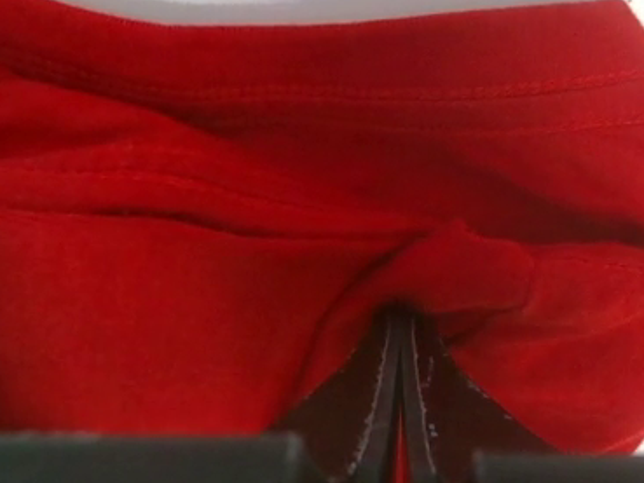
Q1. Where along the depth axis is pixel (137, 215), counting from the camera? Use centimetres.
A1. 13 centimetres

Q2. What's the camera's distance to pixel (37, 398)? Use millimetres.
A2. 153 millimetres

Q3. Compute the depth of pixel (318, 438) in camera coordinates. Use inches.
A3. 3 inches

